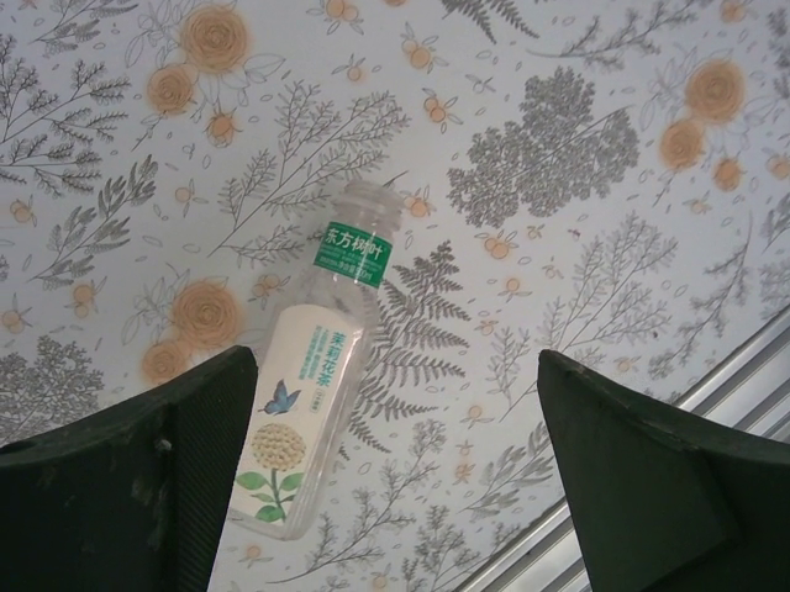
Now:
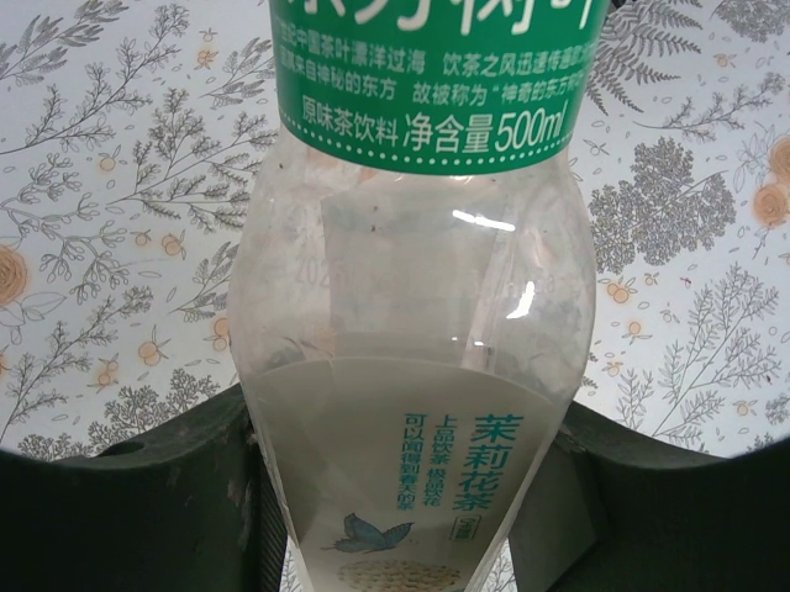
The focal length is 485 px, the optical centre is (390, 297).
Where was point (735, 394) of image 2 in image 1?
[617, 350]
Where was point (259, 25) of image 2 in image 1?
out of view
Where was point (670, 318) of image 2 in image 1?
[554, 274]
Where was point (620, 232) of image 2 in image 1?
[502, 181]
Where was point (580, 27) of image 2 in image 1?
moved
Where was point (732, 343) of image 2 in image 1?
[620, 298]
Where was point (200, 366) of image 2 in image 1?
[65, 333]
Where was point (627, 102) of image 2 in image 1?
[521, 26]
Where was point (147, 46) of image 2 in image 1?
out of view
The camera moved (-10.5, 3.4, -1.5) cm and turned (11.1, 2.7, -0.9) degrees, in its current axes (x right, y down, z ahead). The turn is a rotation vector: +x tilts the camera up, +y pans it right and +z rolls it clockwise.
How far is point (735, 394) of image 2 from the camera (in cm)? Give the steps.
Match in image 1: (617, 350)
Lens distortion: small
Without the rotation = (617, 350) rotated by (-11.1, -2.7, 0.9) degrees = (597, 450)
Shift in x = 597 - 735 = -138 px
Pixels from centre = 597 - 390 = 207 px
Depth = (focal length * move right - pixels from centre * move ahead) / shift = (485 * (-10.5) - 207 * (-1.5)) / (-138) = (-5092.5 - (-310.5)) / (-138) = -4782 / (-138) = 34.7 cm
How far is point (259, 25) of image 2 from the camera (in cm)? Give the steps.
Match in image 1: out of view, so can't triangulate
Estimated depth ≈ 33.0 cm
